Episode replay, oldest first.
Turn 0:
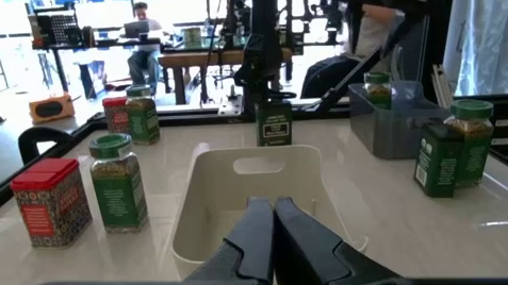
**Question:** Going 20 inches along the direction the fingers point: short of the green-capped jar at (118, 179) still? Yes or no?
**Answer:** No

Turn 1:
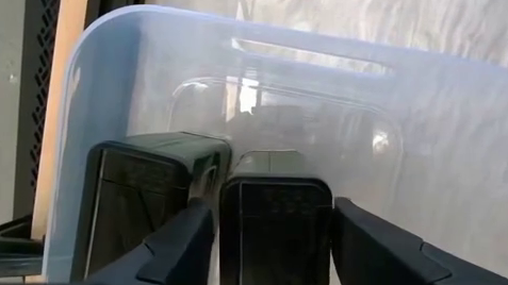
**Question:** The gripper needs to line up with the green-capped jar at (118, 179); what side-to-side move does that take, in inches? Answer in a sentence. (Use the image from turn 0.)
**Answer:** That's 5.5 inches to the left.

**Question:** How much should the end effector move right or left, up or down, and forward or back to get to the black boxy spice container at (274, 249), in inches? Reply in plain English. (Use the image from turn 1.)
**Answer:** 0.0 inches to the right, 0.0 inches down and 0.6 inches back from the fingertips.

